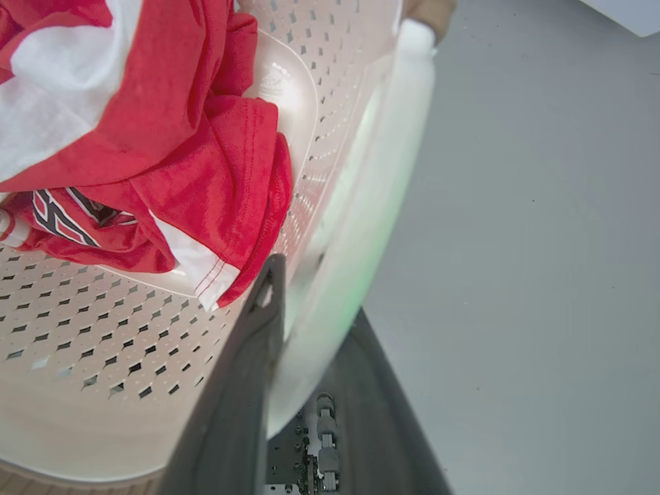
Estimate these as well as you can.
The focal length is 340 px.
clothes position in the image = (132, 124)
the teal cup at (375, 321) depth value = teal cup not visible
